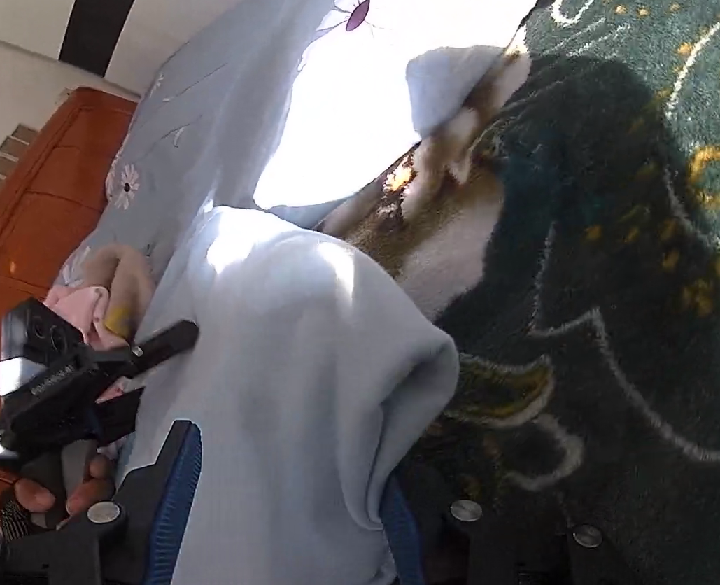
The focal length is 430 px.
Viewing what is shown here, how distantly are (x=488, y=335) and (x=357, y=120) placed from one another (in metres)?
0.140

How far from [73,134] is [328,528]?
5.957ft

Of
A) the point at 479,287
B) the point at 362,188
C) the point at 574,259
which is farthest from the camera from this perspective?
the point at 362,188

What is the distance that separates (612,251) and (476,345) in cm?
4.7

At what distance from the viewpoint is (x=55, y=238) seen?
1131mm

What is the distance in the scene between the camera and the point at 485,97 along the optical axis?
16.0 cm

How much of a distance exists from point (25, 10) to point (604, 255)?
2453 mm

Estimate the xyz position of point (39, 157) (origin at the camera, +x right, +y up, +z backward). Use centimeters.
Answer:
(-117.4, 54.5, -123.3)

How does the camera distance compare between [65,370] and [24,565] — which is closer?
[24,565]

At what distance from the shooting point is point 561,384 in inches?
3.62

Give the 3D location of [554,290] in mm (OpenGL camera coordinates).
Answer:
(51, 1, -104)

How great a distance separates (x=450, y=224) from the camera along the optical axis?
15.0 centimetres

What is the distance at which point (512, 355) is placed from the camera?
107 mm

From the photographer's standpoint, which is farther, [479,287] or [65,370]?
[65,370]

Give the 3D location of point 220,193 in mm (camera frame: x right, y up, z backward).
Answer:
(-153, 113, -454)

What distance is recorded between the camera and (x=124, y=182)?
1.111m

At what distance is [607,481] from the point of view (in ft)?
0.241

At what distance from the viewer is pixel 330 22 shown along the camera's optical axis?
1.135 feet

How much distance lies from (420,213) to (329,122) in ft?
0.358

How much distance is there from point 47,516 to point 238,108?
0.606m

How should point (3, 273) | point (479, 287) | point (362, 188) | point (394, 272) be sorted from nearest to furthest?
point (479, 287), point (394, 272), point (362, 188), point (3, 273)

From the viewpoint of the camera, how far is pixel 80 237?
3.878ft

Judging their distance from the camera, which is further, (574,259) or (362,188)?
(362,188)
